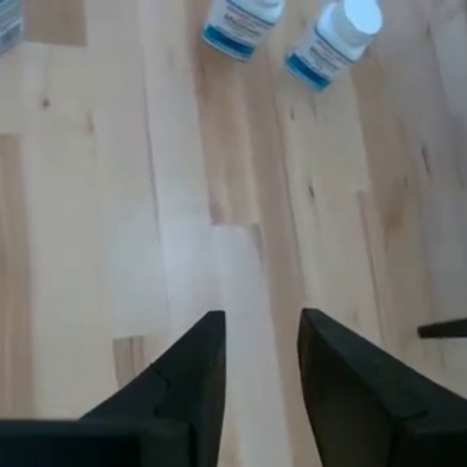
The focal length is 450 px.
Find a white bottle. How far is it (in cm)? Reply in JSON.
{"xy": [245, 25], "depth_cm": 36.6}
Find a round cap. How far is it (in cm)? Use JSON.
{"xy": [359, 35], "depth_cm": 36.3}
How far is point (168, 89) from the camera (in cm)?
37.6
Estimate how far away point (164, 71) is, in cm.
37.8
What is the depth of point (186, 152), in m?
0.37
